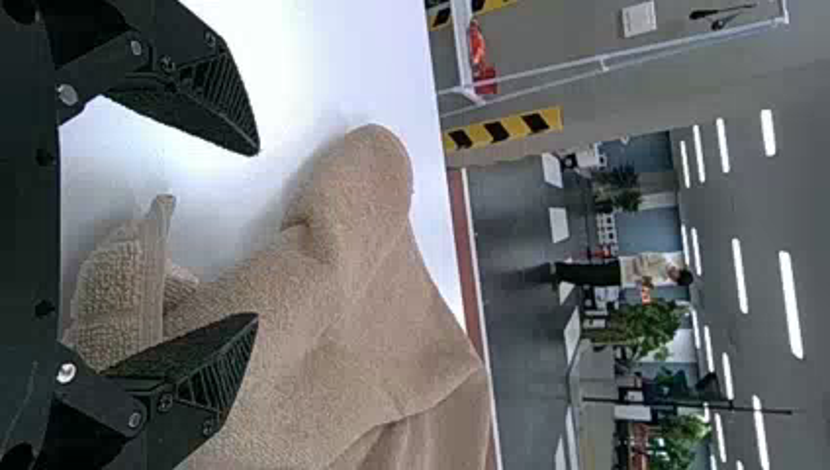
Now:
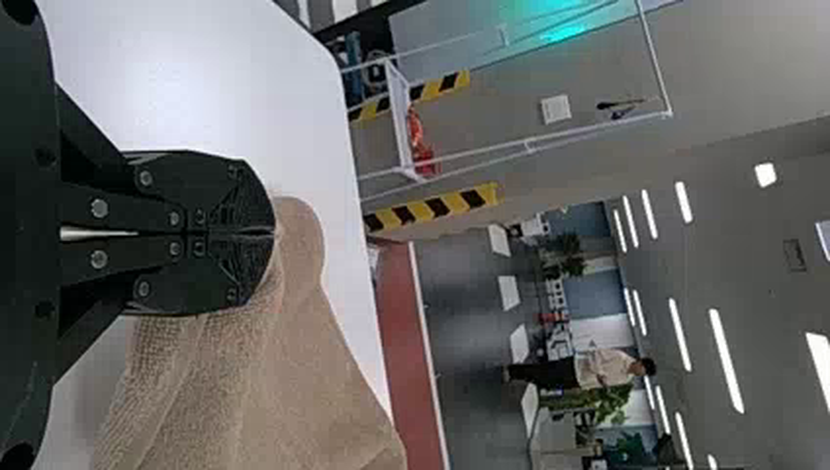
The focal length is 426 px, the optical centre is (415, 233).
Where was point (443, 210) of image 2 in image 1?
[502, 134]
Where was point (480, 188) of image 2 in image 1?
[544, 112]
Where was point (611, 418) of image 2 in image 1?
[654, 353]
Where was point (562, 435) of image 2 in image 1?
[601, 366]
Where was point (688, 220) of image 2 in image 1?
[770, 153]
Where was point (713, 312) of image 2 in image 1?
[784, 254]
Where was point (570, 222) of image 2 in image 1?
[629, 154]
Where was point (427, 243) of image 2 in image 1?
[480, 170]
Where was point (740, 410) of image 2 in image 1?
[799, 355]
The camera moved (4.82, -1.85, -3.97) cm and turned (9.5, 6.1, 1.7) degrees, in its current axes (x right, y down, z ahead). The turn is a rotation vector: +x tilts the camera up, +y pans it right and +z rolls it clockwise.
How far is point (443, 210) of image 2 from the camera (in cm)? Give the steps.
Same point in image 1: (502, 134)
Lens distortion: small
Corrected for the turn = (502, 134) rotated by (-9.5, -6.1, -1.7) degrees = (452, 206)
Parallax in x = 452 - 443 = 9 px, too small to triangulate
Estimated depth ≈ 220.3 cm
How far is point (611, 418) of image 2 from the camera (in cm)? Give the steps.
Same point in image 1: (654, 353)
Lens distortion: small
Corrected for the turn = (654, 353) rotated by (-9.5, -6.1, -1.7) degrees = (614, 418)
Parallax in x = 614 - 611 = 3 px, too small to triangulate
Estimated depth ≈ 803.6 cm
